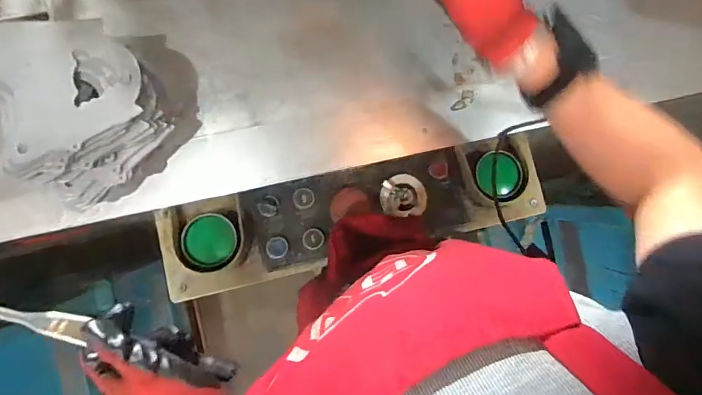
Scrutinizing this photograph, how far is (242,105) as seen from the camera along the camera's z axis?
55.9 cm

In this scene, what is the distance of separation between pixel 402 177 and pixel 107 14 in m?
0.414

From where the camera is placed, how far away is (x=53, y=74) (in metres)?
0.443

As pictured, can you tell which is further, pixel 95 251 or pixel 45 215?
pixel 95 251

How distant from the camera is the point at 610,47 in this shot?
0.605 meters

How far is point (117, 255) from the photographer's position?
127.6 centimetres

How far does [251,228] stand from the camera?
0.629 metres

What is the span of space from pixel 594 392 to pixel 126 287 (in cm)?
102.4

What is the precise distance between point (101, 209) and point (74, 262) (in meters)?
0.828

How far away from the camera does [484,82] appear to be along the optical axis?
21.92 inches

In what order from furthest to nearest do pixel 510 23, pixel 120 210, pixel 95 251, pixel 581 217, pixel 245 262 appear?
pixel 95 251 → pixel 581 217 → pixel 245 262 → pixel 120 210 → pixel 510 23

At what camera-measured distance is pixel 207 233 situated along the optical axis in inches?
25.01

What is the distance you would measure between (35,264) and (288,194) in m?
0.882

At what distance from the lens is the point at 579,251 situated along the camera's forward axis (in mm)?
858

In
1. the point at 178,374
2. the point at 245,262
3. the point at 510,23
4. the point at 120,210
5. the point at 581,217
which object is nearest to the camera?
the point at 510,23

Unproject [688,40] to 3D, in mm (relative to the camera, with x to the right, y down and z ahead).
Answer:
(478, -222, 580)

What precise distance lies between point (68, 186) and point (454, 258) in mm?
403

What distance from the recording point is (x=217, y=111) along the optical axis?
0.557 meters

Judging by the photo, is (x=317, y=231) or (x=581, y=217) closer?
(x=317, y=231)

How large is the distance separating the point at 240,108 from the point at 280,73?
0.067 metres

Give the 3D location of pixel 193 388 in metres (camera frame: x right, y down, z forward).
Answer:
(-0.145, 0.179, 0.433)

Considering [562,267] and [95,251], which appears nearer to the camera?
[562,267]

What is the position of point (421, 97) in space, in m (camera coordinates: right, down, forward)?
(0.094, -0.132, 0.576)
